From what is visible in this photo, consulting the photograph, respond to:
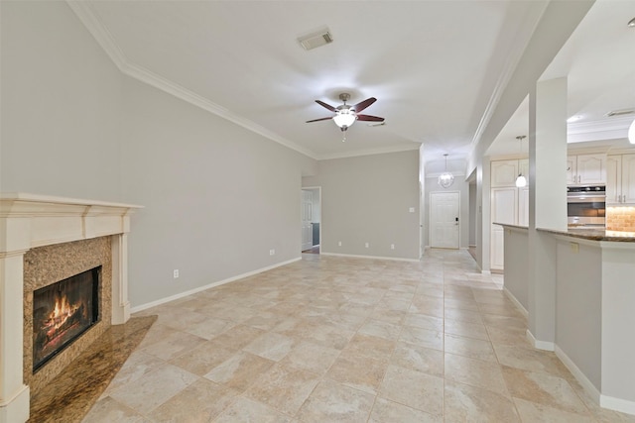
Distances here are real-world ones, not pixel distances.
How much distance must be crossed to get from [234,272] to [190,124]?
253 centimetres

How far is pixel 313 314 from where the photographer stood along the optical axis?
293cm

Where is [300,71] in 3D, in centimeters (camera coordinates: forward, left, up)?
(298, 21, 169)

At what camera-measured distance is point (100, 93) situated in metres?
2.50

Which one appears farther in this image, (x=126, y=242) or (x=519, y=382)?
(x=126, y=242)

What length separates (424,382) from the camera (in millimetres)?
1739

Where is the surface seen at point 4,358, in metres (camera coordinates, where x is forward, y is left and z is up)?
(1.29, 1.63, -0.76)

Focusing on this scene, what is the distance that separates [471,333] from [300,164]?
16.7 ft

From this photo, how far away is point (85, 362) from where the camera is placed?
1.96 m

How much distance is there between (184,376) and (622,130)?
6568 millimetres

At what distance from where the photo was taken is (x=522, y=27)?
7.31ft

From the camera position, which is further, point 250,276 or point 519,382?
point 250,276

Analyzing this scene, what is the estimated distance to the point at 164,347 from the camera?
2.22 m

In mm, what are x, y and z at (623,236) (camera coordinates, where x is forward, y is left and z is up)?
(1513, -1872, -152)

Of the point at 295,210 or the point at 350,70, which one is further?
the point at 295,210

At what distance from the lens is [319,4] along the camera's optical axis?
2.03 meters

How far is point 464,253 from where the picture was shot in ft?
25.0

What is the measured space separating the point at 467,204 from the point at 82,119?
371 inches

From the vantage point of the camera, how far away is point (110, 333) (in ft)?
8.00

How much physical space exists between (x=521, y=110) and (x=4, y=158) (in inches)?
176

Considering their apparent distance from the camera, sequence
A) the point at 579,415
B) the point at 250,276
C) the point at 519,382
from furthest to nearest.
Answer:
the point at 250,276
the point at 519,382
the point at 579,415

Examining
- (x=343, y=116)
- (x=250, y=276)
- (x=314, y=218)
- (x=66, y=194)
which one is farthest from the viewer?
(x=314, y=218)

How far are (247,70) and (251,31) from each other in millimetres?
681
